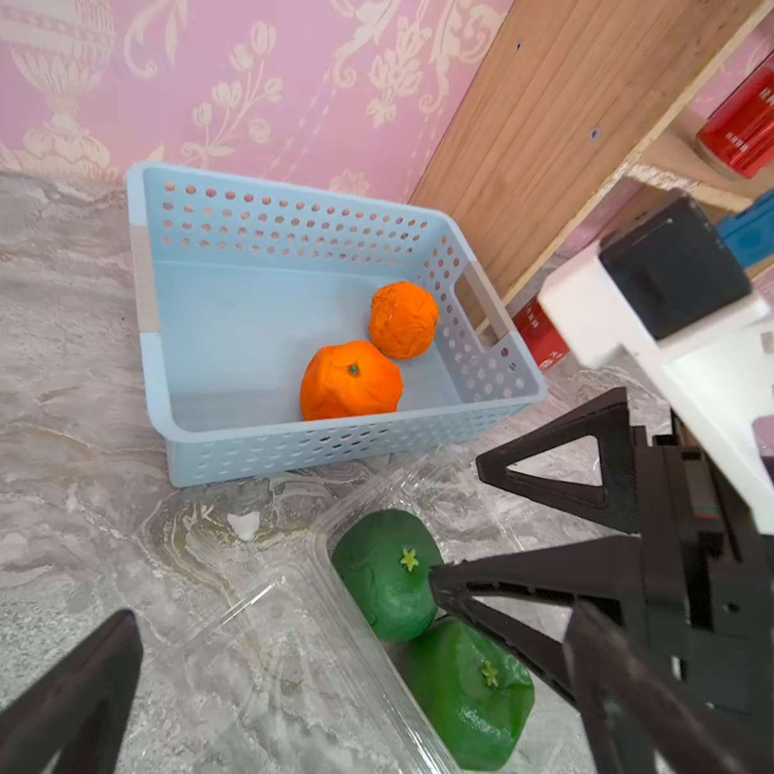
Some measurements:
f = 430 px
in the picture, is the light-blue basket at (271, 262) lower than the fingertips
No

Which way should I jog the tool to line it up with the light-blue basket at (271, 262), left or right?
Left

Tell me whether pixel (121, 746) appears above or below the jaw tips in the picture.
Below

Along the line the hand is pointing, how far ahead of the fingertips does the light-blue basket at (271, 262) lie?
Around 34.7 centimeters

